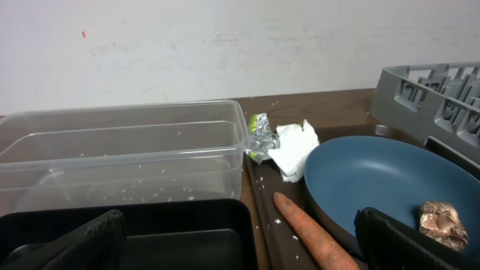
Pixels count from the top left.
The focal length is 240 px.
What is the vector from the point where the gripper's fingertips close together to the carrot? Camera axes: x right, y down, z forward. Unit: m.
(0.085, 0.080, 0.128)

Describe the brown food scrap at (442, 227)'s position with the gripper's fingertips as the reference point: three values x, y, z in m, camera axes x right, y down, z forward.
(0.217, 0.065, 0.164)

